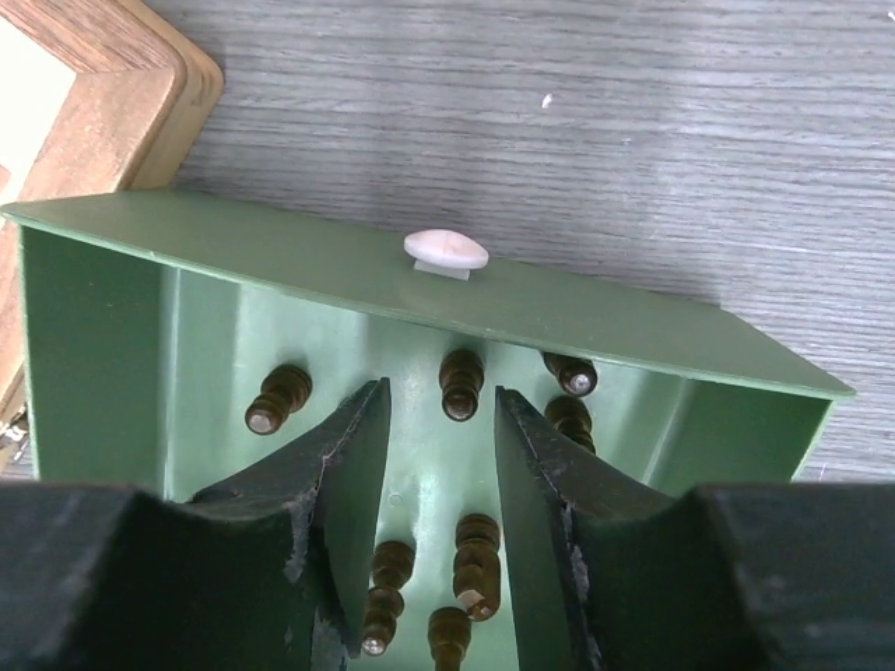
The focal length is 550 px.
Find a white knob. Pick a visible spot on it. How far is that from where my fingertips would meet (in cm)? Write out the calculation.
Where the fingertips would meet: pixel (439, 401), depth ≈ 14.9 cm
White knob: pixel (442, 252), depth ≈ 13.0 cm
Forward = object depth - fingertip depth = 13.0 - 14.9 = -1.9 cm
Right of the fingertips ≈ 0.1 cm
Down from the fingertips ≈ -3.7 cm
Straight-line distance = sqrt(forward^2 + right^2 + down^2) = sqrt((-1.9)^2 + 0.1^2 + (-3.7)^2) = 4.2 cm
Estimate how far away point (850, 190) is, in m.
0.16
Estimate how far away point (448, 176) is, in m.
0.17
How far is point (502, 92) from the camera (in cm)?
15.7
